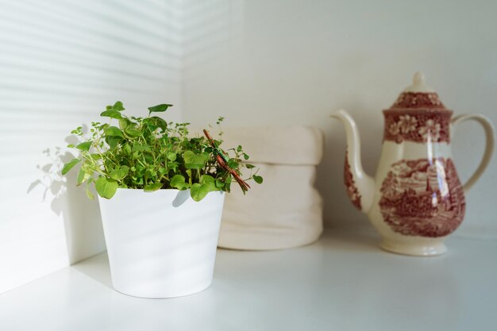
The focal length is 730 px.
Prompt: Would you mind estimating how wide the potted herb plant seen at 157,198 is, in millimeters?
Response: 228 mm

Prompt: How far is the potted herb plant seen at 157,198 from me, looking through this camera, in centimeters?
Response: 80.0 cm

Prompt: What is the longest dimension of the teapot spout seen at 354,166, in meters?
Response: 0.146 m

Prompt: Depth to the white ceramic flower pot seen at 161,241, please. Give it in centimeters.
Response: 80.9 cm

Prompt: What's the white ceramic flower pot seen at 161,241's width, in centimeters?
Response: 12.5 cm

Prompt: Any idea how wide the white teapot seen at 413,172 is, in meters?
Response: 0.242 m

